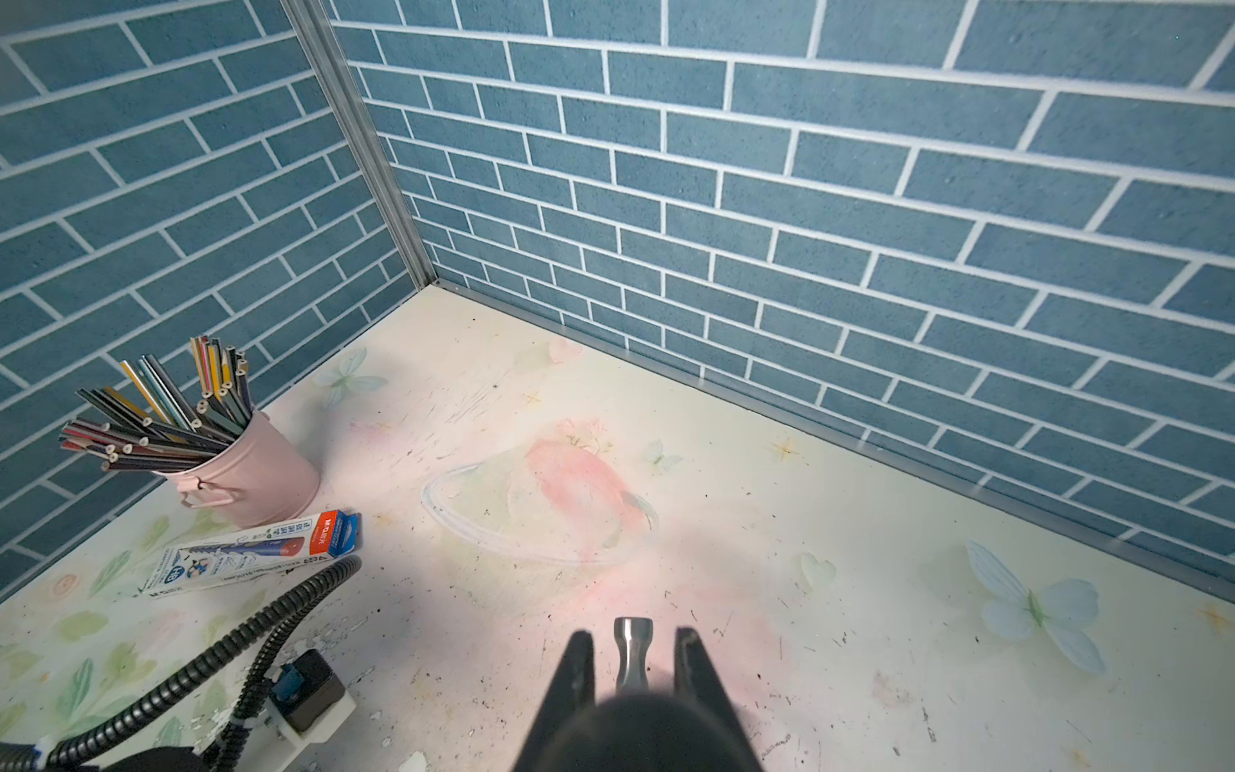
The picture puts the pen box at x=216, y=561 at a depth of 45 centimeters.
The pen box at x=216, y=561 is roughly 5 centimeters across.
